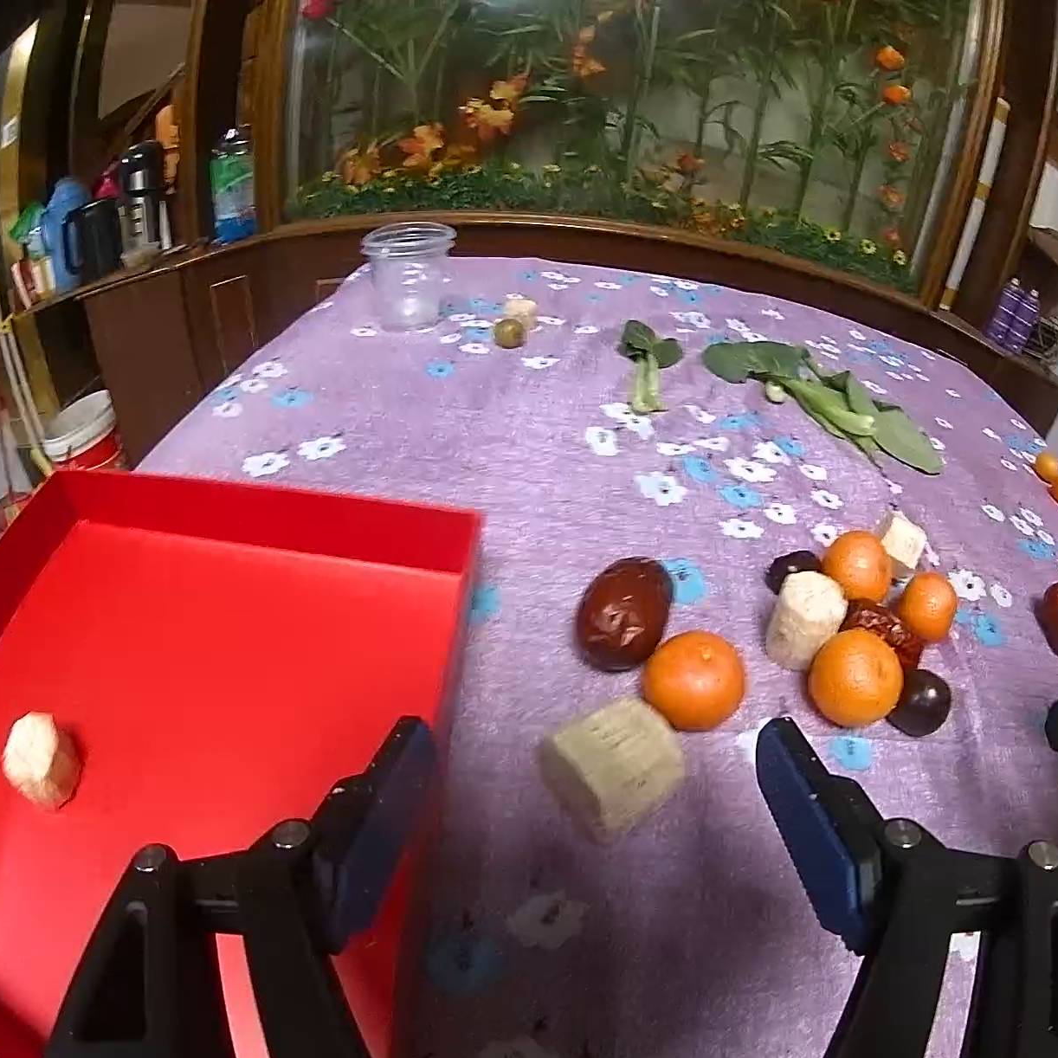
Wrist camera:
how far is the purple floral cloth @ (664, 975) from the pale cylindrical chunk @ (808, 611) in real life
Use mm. 133 mm
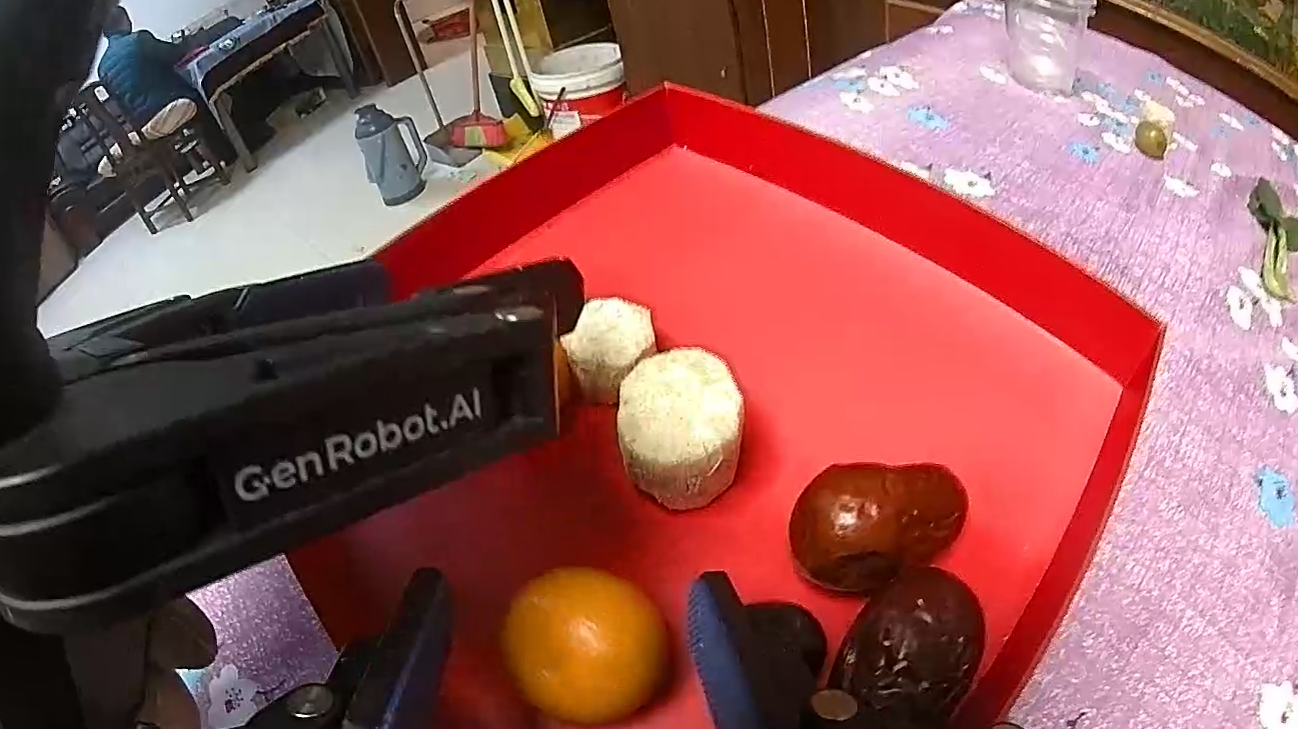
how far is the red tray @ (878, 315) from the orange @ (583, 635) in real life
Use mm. 147 mm
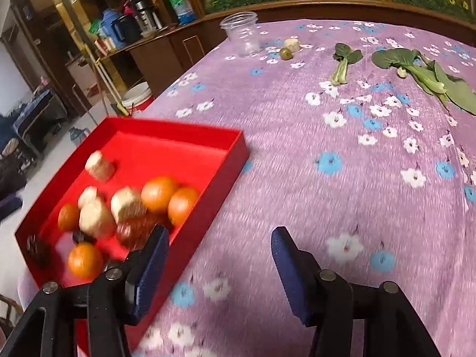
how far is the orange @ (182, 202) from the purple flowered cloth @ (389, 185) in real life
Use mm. 176 mm
